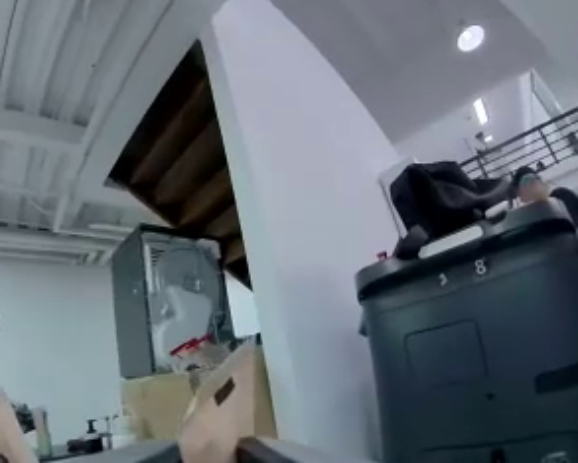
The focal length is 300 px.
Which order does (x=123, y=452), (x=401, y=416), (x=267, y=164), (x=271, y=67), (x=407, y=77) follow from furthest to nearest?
(x=407, y=77)
(x=271, y=67)
(x=267, y=164)
(x=401, y=416)
(x=123, y=452)

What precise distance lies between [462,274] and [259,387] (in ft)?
1.843

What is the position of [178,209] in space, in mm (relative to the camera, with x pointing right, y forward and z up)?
(-945, 2489, 211)

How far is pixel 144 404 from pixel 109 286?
9.013ft

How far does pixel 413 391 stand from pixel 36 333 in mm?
3144

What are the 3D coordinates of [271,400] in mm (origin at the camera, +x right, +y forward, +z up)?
(-33, 730, -457)

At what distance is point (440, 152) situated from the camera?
20.466ft

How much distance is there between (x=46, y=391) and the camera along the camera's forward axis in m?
1.924

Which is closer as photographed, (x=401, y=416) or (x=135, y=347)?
(x=401, y=416)

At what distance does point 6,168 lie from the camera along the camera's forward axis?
1760 mm

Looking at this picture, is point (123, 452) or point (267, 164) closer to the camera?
point (123, 452)

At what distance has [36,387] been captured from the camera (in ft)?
6.135

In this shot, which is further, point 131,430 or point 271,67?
point 271,67

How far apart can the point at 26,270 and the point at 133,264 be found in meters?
1.919

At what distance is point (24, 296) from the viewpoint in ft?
7.080

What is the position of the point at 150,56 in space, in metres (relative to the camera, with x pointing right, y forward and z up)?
(-0.663, 1.380, 0.948)

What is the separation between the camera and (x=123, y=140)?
179.4 centimetres

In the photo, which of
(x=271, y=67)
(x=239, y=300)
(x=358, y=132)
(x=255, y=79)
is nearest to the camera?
(x=255, y=79)

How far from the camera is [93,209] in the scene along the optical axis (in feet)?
8.041

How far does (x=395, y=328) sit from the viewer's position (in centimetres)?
67.3

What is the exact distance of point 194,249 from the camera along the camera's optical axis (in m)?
1.769

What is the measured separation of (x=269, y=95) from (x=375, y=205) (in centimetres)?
90.2

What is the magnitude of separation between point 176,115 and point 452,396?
78.55 inches
